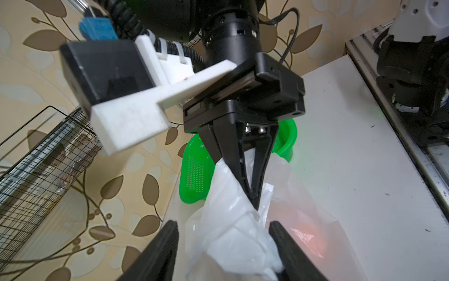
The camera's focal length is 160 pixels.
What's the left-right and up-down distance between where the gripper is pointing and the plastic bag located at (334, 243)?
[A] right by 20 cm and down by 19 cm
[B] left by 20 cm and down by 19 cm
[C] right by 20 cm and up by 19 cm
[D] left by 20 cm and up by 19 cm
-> [A]
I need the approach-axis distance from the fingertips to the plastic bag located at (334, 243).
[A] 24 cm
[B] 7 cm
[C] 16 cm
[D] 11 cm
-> [D]
